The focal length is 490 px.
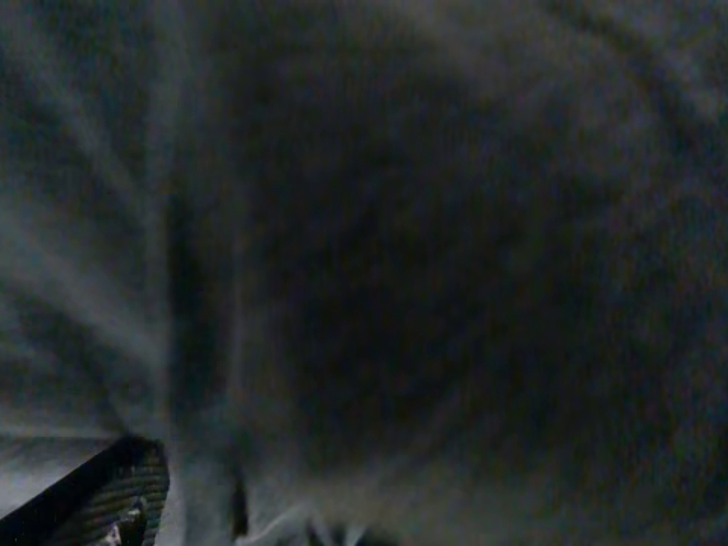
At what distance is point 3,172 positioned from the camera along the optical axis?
3.60 inches

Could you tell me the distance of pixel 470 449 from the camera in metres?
0.11

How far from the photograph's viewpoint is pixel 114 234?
0.10 metres

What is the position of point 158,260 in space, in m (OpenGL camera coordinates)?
(-0.041, 0.003, -0.096)

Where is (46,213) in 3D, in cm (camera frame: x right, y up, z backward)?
(-6.4, 1.2, -9.4)

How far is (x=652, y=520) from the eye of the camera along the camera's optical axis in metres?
0.12

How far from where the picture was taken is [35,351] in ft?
0.33

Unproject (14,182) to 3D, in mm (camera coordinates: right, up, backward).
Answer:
(-70, 18, -92)

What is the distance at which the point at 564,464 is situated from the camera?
0.380 ft

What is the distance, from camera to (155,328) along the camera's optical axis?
9.9 centimetres

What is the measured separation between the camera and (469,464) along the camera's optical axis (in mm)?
113

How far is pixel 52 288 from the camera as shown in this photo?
9.7cm
